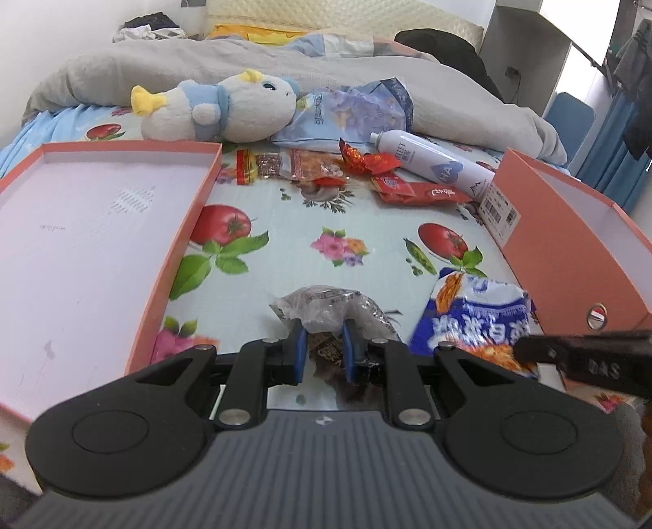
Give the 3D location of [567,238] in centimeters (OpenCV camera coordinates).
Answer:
(25.6, -1.7, 24.6)

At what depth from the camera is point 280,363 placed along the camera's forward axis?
0.095m

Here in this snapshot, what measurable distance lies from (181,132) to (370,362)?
1.180ft

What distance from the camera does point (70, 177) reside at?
0.945ft

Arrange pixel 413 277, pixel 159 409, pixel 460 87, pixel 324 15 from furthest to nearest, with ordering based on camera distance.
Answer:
pixel 324 15 → pixel 460 87 → pixel 413 277 → pixel 159 409

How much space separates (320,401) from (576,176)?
9.347ft

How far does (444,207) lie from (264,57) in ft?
1.832

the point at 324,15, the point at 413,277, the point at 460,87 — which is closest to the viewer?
the point at 413,277

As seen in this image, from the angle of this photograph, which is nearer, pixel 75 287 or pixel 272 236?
pixel 75 287

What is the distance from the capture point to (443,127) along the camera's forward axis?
0.635 m

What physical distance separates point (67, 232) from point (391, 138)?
1.514 ft

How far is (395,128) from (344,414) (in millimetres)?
498

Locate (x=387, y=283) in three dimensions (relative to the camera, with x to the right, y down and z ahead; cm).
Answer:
(5.8, 2.6, 27.8)

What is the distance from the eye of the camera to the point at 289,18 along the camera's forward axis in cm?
144.0

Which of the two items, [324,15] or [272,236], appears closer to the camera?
[272,236]

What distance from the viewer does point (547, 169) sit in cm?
37.4

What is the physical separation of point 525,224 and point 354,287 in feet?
0.788

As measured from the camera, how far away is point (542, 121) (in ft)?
2.604

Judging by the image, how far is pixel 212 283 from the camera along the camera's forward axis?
0.765 ft

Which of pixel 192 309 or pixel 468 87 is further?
pixel 468 87

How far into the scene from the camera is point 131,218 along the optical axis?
264mm

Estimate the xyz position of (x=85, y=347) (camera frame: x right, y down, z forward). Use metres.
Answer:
(-0.171, 0.066, 0.160)

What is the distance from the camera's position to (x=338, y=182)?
38.6 cm
